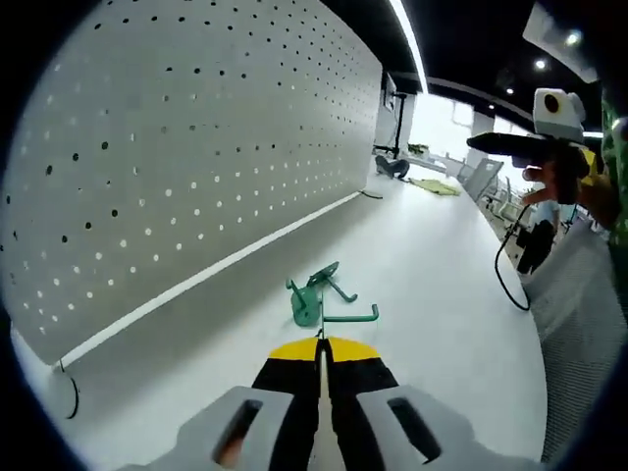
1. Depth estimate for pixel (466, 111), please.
343.0 cm.
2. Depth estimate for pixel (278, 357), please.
8.0 cm.
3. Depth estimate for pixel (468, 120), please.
349.9 cm.
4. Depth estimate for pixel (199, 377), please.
10.7 cm.
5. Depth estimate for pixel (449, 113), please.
368.6 cm.
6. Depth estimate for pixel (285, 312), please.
17.8 cm.
